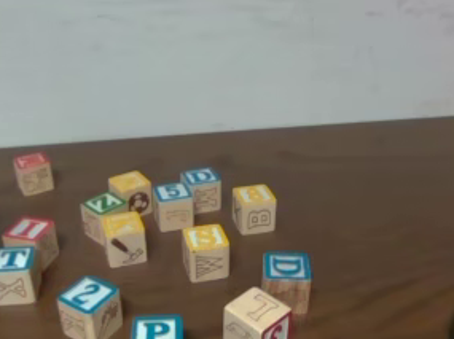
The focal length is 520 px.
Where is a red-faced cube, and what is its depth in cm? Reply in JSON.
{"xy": [32, 231], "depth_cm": 39.7}
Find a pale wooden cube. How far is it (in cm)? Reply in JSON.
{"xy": [258, 315], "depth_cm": 30.9}
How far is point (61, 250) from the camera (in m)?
0.426
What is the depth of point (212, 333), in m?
0.339
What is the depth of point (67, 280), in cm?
39.2
